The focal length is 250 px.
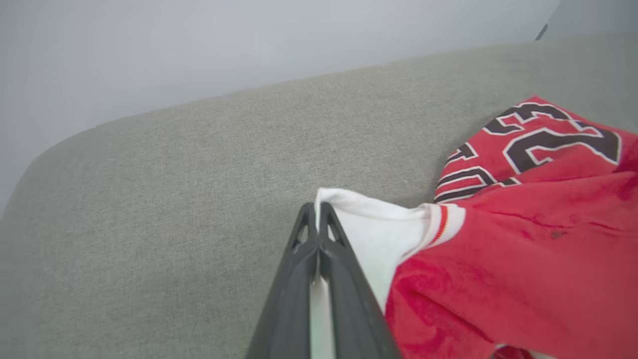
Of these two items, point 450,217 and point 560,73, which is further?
point 560,73

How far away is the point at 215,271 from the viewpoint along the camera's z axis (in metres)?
0.207

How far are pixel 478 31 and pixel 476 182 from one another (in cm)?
44.7

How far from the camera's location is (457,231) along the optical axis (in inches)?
6.91

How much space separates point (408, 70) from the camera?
14.11 inches

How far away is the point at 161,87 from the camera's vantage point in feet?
1.402

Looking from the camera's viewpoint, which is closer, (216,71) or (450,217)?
(450,217)

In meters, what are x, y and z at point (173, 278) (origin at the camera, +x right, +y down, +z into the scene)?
(-0.122, 0.090, 0.205)

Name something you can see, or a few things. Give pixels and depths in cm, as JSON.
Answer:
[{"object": "garment", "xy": [524, 259], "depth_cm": 15.9}]

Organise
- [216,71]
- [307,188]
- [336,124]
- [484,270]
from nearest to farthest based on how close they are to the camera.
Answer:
[484,270] → [307,188] → [336,124] → [216,71]

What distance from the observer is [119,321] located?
189 mm

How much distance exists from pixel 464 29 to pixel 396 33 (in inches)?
6.08

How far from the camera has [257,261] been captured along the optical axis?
0.688 feet

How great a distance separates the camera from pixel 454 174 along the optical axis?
0.757 ft

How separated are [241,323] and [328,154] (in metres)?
0.175

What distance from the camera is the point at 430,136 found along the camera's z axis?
276mm

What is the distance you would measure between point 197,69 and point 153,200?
26.7 centimetres

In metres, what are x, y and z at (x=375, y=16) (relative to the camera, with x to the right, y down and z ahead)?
(0.101, -0.271, 0.416)
